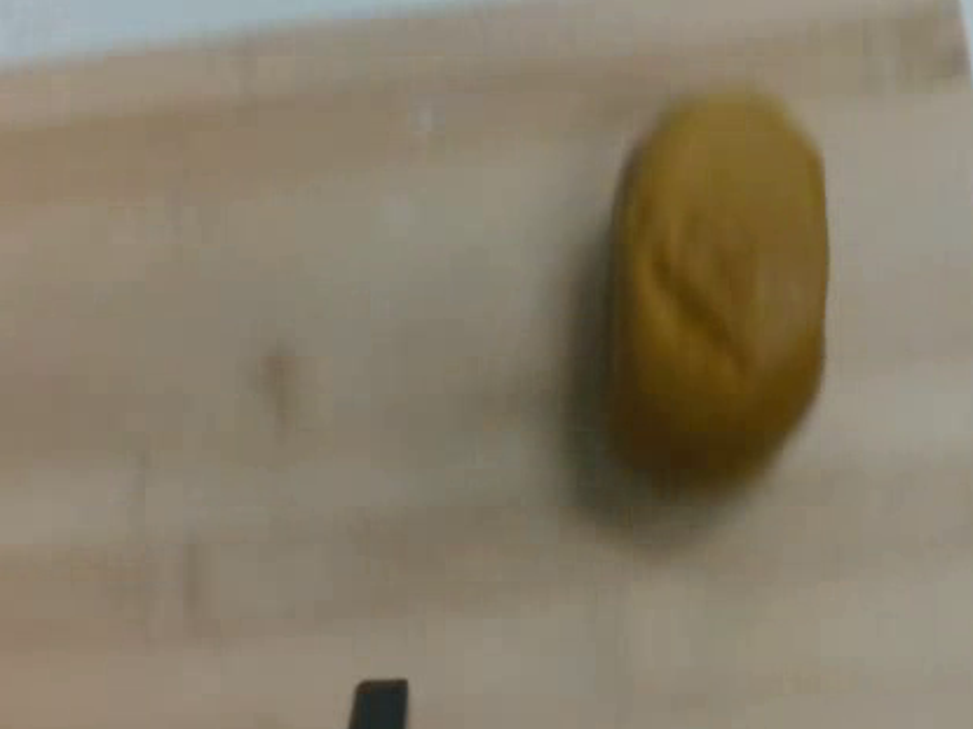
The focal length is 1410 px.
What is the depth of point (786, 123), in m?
0.343
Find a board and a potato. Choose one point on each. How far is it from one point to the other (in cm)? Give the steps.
Board: pixel (85, 423), depth ≈ 38.2 cm
Potato: pixel (720, 280), depth ≈ 32.7 cm
Offset in the image plane ≈ 16.5 cm
Depth offset = 38.2 - 32.7 = 5.5 cm
Straight-line distance = √(offset in the image plane² + depth offset²) = √(16.5² + 5.5²) = 17.4 cm
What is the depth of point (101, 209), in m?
0.396
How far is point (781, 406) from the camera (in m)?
0.330
